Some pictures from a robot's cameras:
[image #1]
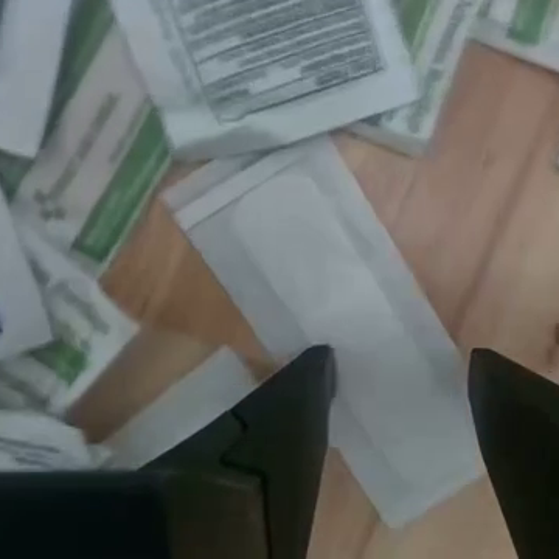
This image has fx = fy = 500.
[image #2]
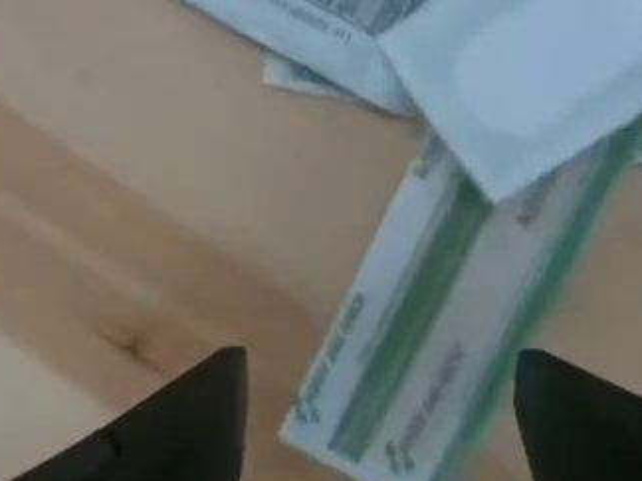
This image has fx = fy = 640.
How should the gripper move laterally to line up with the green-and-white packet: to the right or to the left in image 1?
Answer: left
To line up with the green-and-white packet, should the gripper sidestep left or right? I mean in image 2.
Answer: right
